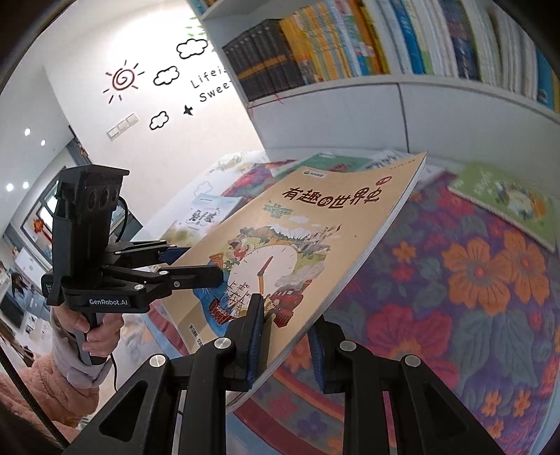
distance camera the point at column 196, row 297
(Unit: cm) Roughly 17.6cm.
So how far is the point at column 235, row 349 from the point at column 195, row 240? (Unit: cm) Roughly 33.9cm.
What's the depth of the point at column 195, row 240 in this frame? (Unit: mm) Roughly 379mm.
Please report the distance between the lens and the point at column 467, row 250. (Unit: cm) Roughly 20.0cm.
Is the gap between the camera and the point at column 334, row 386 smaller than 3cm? No.
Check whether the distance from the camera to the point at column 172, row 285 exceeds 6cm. Yes.
